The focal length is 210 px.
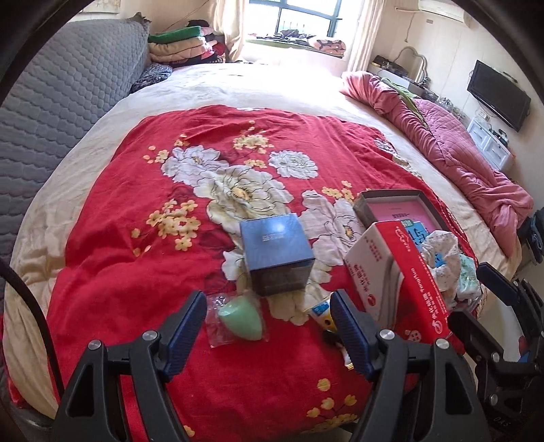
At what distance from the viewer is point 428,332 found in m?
0.161

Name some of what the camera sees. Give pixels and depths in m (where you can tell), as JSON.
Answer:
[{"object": "red floral blanket", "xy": [143, 272], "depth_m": 0.242}, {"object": "dark blue box", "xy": [277, 253], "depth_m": 0.227}, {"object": "clear bag", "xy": [240, 321]}]

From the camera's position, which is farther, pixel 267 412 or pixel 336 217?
pixel 336 217

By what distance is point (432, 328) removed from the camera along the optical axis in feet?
0.531

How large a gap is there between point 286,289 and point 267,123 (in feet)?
1.496

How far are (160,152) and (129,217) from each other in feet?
0.650

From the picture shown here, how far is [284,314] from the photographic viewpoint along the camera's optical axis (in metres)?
0.251

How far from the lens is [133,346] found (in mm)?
63

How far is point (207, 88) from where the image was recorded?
71.5 cm

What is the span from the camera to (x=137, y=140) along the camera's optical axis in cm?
40.0

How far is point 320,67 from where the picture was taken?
6.805 feet

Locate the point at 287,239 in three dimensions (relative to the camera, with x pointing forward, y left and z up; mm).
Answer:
(239, -20, -1)

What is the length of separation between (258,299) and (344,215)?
0.701ft

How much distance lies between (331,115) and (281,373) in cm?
79.6

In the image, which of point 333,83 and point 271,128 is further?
point 333,83

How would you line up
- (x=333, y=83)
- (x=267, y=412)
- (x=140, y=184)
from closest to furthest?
(x=267, y=412), (x=140, y=184), (x=333, y=83)

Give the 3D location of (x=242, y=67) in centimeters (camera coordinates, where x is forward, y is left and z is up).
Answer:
(109.9, 19.6, 120.5)

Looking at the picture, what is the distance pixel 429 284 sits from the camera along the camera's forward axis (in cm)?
19.8
